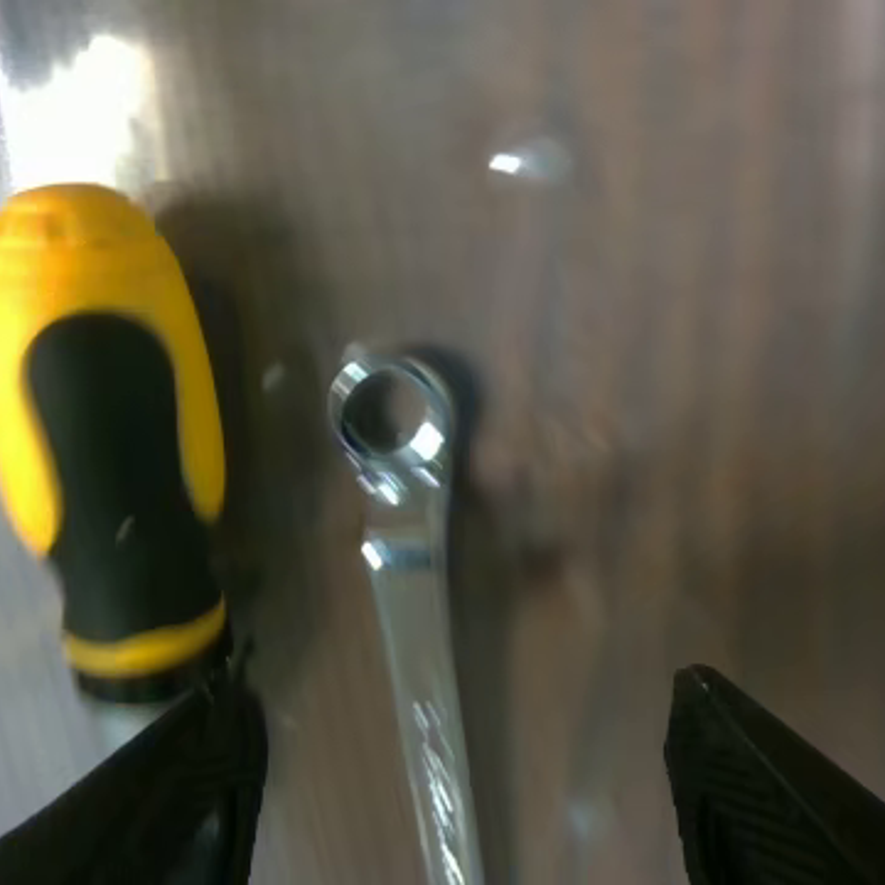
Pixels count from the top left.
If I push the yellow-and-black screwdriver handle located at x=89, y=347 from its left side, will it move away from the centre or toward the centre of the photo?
Toward the centre
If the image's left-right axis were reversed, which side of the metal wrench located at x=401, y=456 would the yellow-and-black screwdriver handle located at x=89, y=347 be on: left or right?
Right
